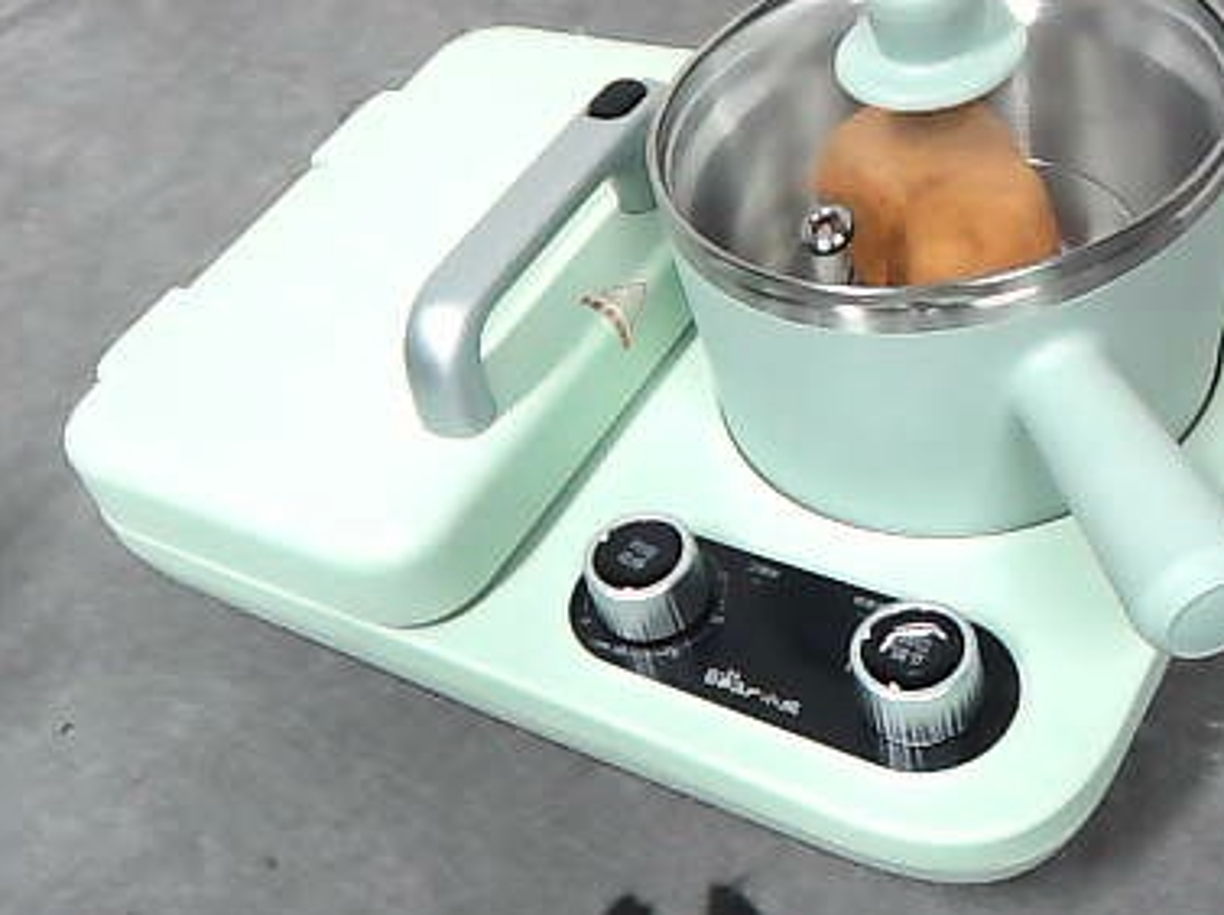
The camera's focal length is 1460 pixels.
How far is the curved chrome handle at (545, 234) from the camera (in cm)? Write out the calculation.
Real size ≈ 13.0 cm
Edges: (417, 408), (656, 84)
Apparent size = √((656 - 417)² + (408 - 84)²) = 403 px
Distance from the camera = focal length × real size / apparent size = 1460 × 13.0 / 403 = 47.1 cm
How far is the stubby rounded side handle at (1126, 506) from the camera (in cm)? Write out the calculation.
Real size ≈ 2.7 cm
Edges: (1087, 538), (1183, 460)
Apparent size = √((1183 - 1087)² + (538 - 460)²) = 124 px
Distance from the camera = focal length × real size / apparent size = 1460 × 2.7 / 124 = 31.8 cm
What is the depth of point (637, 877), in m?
0.433
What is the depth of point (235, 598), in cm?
49.0
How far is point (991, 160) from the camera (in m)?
0.385
